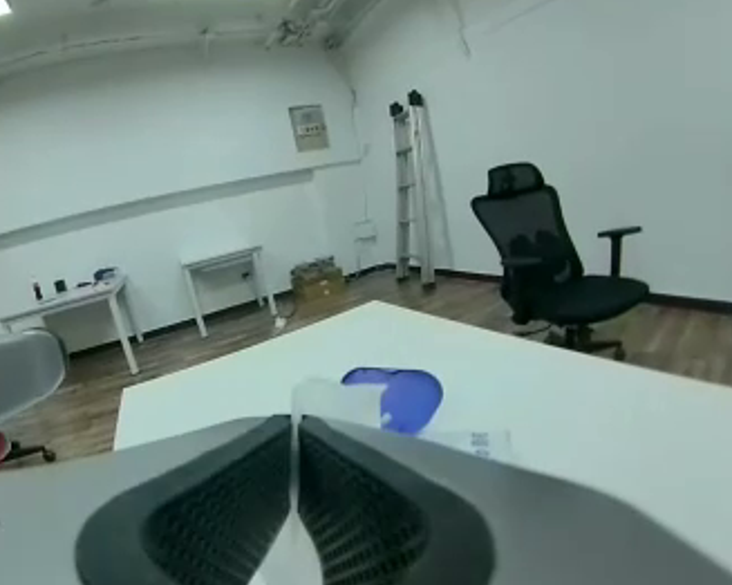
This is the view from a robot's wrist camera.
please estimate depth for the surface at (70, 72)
2.050 metres

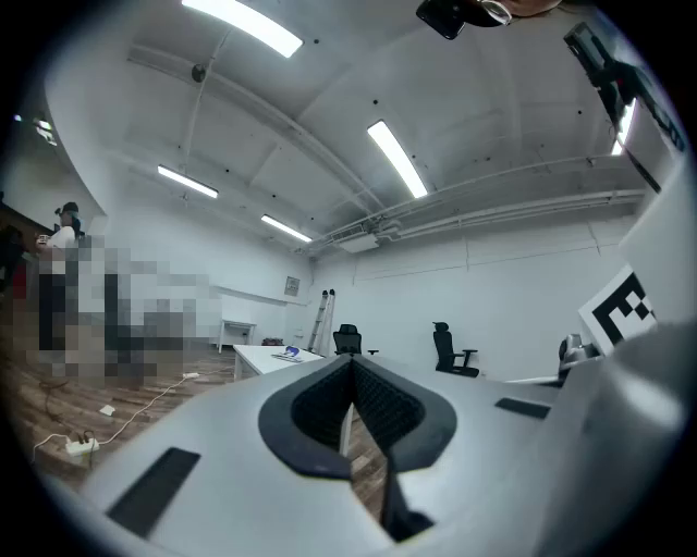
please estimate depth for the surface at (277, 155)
2.170 metres

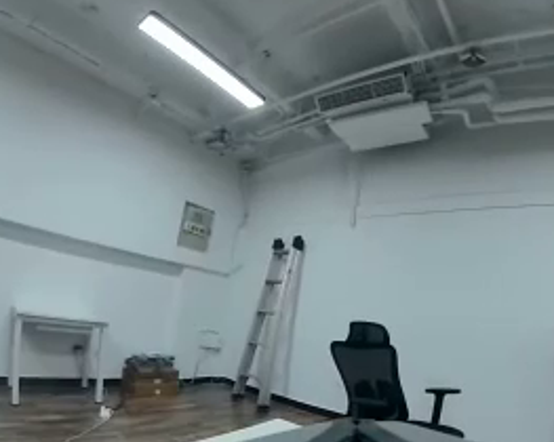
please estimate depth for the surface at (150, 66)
3.144 metres

